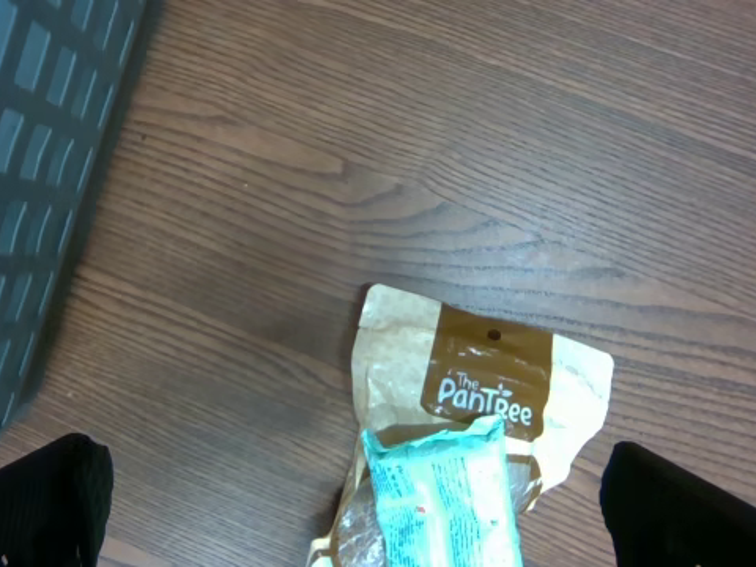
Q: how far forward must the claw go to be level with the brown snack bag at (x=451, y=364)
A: The brown snack bag at (x=451, y=364) is 17 cm ahead.
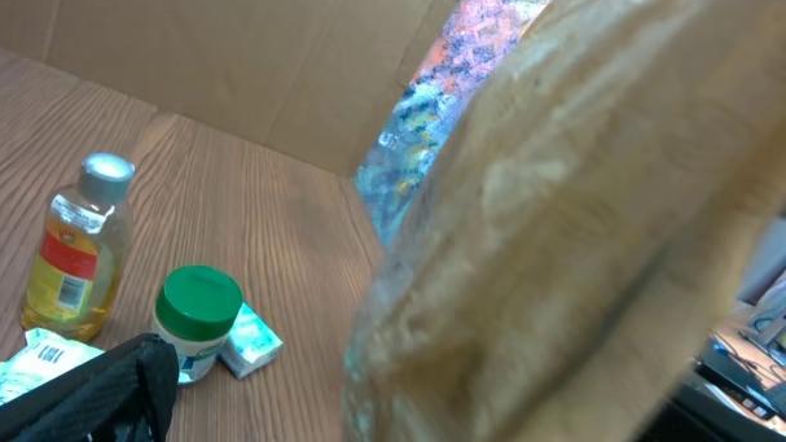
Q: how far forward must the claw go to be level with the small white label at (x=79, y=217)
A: The small white label at (x=79, y=217) is 19 cm ahead.
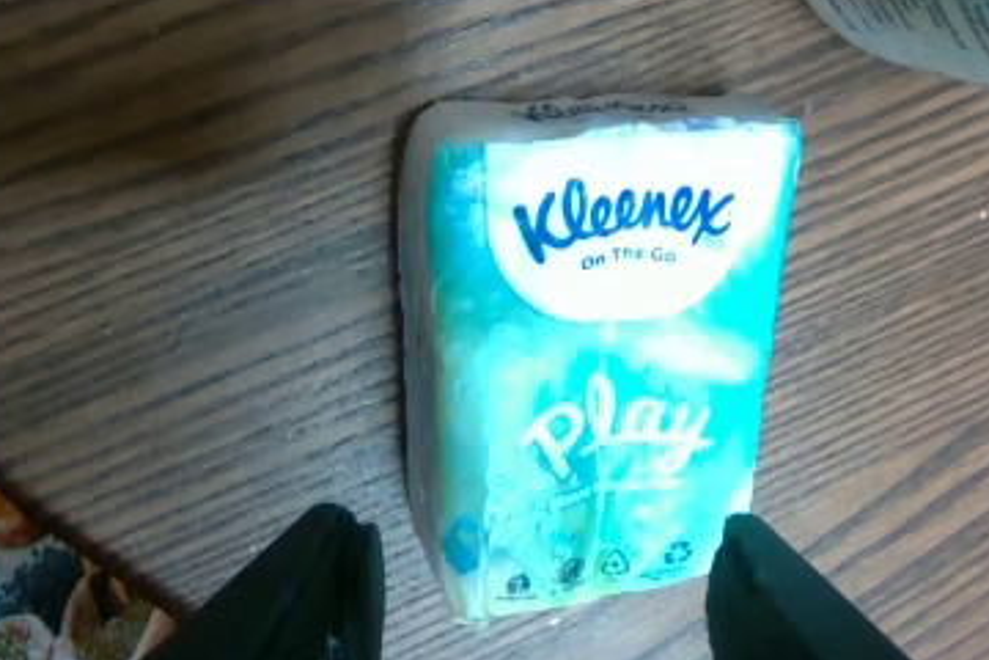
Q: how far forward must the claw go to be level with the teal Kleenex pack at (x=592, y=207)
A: The teal Kleenex pack at (x=592, y=207) is 3 cm ahead.
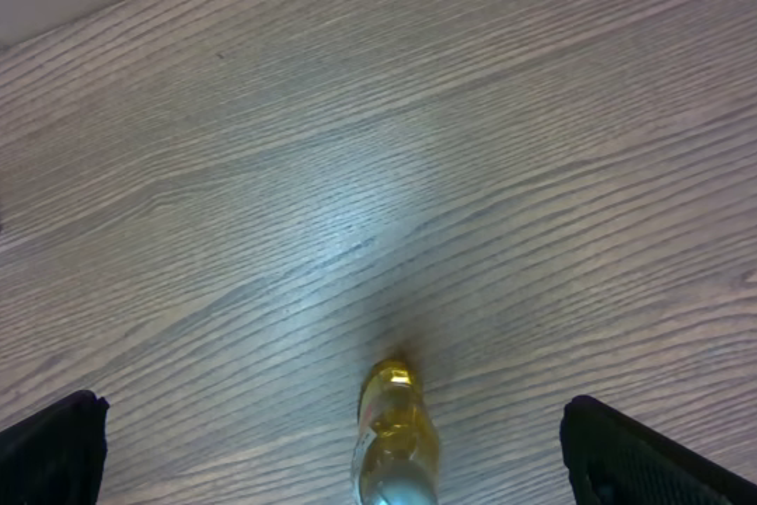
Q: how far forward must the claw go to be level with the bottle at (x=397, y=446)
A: The bottle at (x=397, y=446) is 7 cm ahead.
